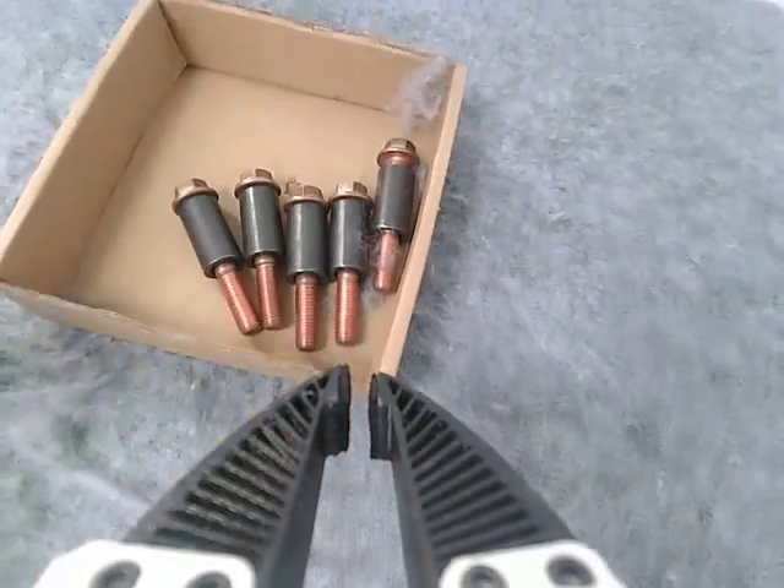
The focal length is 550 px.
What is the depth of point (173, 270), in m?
0.280
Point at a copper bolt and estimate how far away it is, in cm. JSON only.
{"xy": [306, 290], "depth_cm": 26.5}
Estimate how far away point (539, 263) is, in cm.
29.8
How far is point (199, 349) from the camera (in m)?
0.238
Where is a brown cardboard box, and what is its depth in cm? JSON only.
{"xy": [205, 91], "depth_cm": 32.6}
